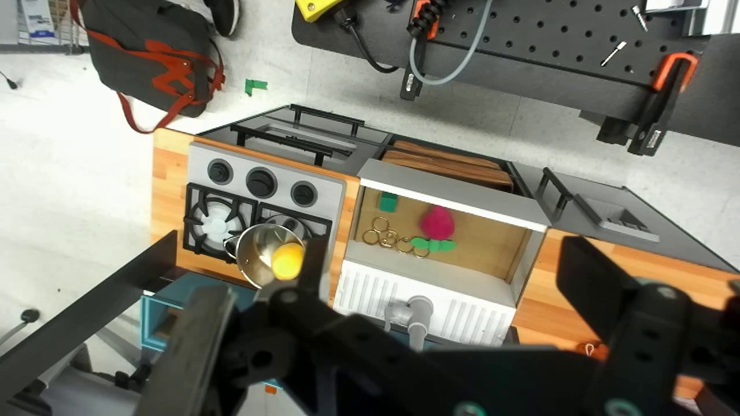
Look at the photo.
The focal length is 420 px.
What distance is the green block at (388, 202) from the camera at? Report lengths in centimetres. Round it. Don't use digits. Eighty-three centimetres.
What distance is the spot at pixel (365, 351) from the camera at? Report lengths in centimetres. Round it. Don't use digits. Nine centimetres.
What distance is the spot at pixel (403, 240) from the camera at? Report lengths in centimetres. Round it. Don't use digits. Eighty-six centimetres.
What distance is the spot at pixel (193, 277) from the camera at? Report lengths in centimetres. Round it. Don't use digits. Eighty-eight centimetres.
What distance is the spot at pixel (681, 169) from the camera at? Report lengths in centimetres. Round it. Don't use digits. One hundred nineteen centimetres.
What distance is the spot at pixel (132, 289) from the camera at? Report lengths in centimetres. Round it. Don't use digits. Eighty centimetres.
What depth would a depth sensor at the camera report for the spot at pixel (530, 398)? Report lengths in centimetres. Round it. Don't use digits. Eight centimetres.
